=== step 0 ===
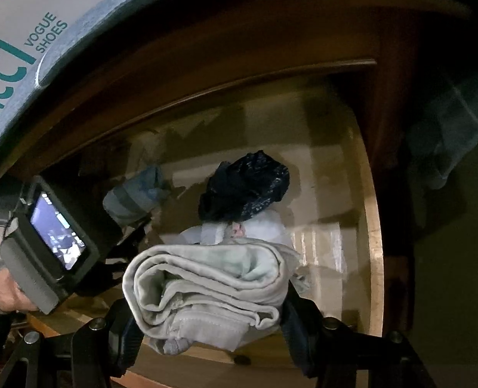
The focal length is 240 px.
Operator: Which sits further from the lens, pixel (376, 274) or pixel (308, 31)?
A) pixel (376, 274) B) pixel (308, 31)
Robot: A)
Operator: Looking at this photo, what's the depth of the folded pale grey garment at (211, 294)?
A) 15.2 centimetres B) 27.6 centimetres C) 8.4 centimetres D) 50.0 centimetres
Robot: C)
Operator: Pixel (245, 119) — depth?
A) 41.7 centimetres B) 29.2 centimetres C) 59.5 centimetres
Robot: B)
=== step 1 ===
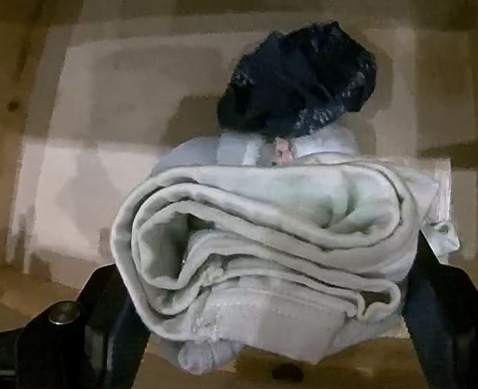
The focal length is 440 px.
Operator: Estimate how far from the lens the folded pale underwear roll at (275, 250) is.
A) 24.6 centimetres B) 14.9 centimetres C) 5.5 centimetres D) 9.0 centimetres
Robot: D)
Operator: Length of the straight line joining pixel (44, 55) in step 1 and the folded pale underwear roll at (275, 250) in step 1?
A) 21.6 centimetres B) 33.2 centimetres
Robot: B)
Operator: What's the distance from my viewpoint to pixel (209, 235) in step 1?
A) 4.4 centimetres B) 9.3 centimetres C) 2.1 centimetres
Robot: B)
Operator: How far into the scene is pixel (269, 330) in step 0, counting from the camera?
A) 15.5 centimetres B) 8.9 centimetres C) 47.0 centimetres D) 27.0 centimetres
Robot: B)
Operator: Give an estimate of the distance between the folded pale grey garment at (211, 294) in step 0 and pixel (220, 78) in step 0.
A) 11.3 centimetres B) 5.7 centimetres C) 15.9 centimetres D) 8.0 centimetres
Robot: A)
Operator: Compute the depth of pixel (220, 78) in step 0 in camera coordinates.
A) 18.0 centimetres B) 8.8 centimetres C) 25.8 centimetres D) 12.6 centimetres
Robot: D)
